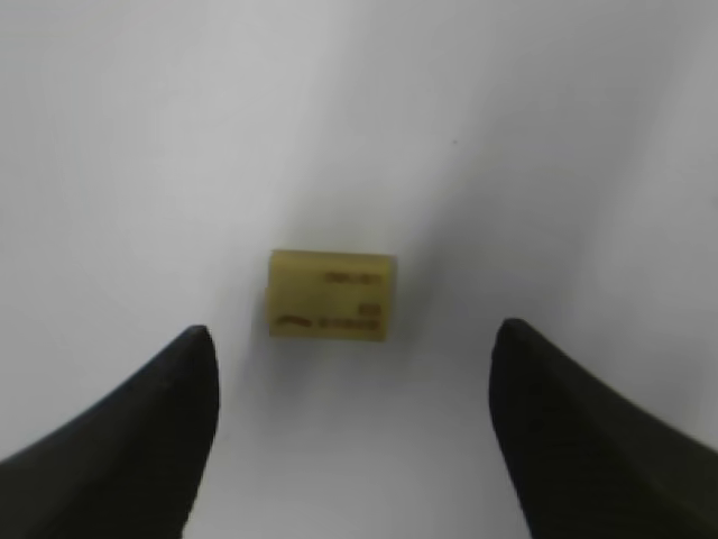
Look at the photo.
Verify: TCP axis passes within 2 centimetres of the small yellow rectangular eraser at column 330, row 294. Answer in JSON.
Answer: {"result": true}
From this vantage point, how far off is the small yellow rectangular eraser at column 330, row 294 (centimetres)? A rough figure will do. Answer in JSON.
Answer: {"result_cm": 14}
